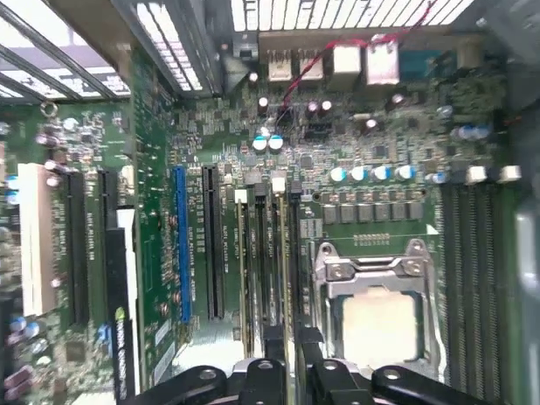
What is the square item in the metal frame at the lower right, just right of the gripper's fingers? A computer processor in its socket
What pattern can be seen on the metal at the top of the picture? It has rows of bright slots separated by thin bars.
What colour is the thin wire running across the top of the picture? The wire is red.
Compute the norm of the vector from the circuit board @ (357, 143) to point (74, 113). 17.3 cm
